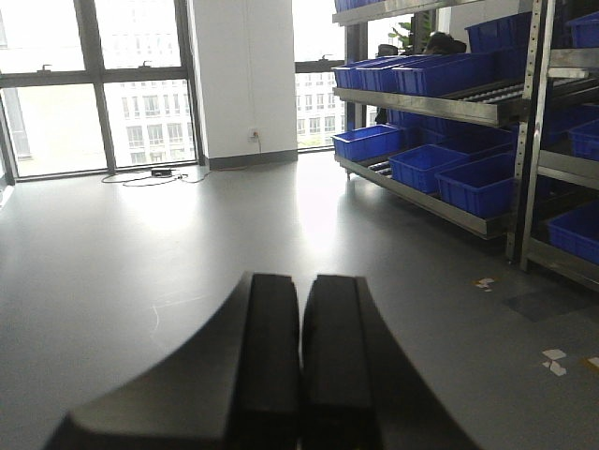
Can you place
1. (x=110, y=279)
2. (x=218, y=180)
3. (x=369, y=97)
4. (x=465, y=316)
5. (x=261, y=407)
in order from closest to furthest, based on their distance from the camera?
(x=261, y=407) → (x=465, y=316) → (x=110, y=279) → (x=369, y=97) → (x=218, y=180)

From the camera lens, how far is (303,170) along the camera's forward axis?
3995mm

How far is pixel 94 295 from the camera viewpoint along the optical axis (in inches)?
80.16

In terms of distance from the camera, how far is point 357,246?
2.386 meters

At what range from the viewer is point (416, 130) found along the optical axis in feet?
10.449

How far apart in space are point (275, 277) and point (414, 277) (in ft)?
6.623

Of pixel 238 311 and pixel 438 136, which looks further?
pixel 438 136

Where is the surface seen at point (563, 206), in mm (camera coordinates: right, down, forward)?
(1183, 10, 2017)

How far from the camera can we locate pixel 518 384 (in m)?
1.361

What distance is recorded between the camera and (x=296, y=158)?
4411 mm

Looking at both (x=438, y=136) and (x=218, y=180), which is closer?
(x=438, y=136)

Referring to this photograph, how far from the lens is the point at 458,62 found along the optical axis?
2.349 m

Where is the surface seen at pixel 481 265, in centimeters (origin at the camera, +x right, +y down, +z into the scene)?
(86.0, 27.5, 209.0)

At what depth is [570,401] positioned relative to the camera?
1.283m

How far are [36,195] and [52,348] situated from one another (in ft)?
8.017

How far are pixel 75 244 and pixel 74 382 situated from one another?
1319 millimetres

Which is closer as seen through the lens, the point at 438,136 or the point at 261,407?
the point at 261,407

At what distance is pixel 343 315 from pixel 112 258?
2.516 m

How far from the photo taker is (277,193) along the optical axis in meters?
3.352

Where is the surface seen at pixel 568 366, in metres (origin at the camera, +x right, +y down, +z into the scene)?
(0.852, 0.493, 1.425)

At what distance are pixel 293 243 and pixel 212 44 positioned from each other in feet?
7.472

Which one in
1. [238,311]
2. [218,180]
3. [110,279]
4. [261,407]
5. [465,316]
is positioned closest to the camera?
[261,407]

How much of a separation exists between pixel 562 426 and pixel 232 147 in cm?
341.5
